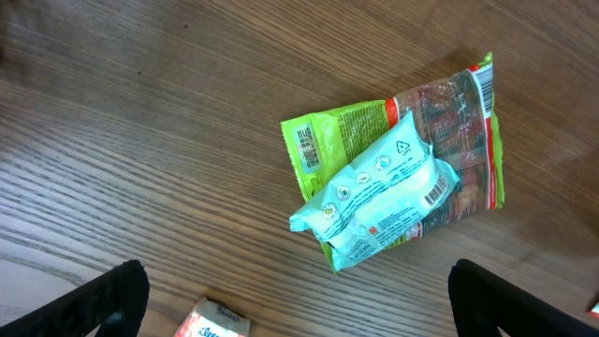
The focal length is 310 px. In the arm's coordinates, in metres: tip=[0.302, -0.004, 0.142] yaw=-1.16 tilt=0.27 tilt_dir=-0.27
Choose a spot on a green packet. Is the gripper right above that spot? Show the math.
Green packet: at (328, 136)
Spot straight below the gripper: (266, 163)
Gap right in the image ≈ 0.046 m
Gap up in the image ≈ 0.023 m
Image right, in the arm's axes = (cos(yaw), sin(yaw)) = (cos(-1.16), sin(-1.16)) = (0.399, -0.917)
Image up, in the arm's axes = (-sin(yaw), cos(yaw)) = (0.917, 0.399)
Move = gap right × image right + gap up × image up = 0.046 × (0.399, -0.917) + 0.023 × (0.917, 0.399) = (0.039, -0.033) m
New position = tip + move = (0.302, -0.004) + (0.039, -0.033) = (0.341, -0.037) m
Length of the move = √(0.039² + (-0.033)²) = 0.051 m
Lined up (within 0.02 m)? 0.051 ≥ 0.02, so no
